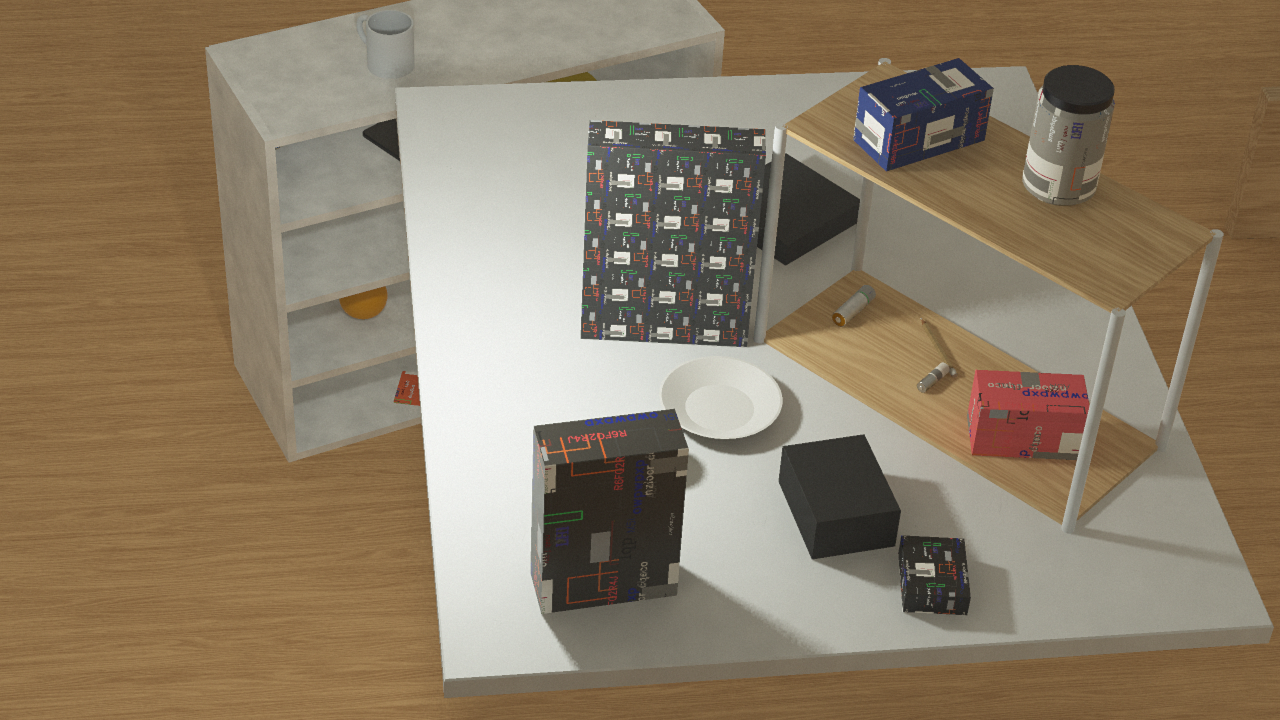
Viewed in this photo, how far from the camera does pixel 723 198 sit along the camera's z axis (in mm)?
2700

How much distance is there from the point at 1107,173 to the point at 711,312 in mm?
2159

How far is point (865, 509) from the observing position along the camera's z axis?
2562mm

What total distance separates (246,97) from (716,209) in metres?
1.202

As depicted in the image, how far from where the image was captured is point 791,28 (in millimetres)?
5117

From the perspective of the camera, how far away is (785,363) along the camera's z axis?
2.829m

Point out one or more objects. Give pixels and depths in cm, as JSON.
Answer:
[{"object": "box", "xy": [671, 232], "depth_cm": 273.4}, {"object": "pencil", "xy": [939, 348], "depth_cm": 284.2}]

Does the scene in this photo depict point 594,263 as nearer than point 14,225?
Yes

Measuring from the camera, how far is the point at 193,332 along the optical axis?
426.0 centimetres

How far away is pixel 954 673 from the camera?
3718mm

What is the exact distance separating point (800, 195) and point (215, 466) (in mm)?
1405

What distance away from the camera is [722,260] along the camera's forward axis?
9.055 ft

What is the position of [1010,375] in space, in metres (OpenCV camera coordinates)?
(0.431, 0.018, 2.707)

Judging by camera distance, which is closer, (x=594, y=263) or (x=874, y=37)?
(x=594, y=263)

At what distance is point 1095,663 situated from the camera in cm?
374.8

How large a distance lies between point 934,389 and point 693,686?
40.78 inches

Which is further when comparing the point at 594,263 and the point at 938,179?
the point at 594,263

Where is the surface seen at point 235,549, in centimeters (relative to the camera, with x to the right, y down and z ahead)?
(-66.9, 31.4, 385.3)
